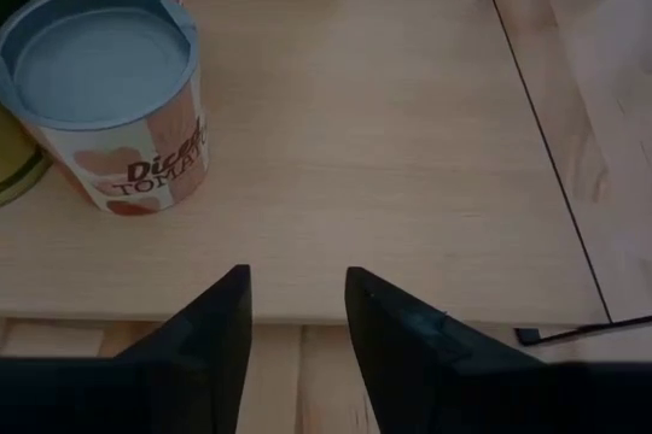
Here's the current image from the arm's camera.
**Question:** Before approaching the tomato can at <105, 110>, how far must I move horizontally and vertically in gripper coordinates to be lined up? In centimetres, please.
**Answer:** Left: 6.3 cm and up: 4.6 cm

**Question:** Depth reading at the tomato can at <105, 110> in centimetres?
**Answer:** 12.4 cm

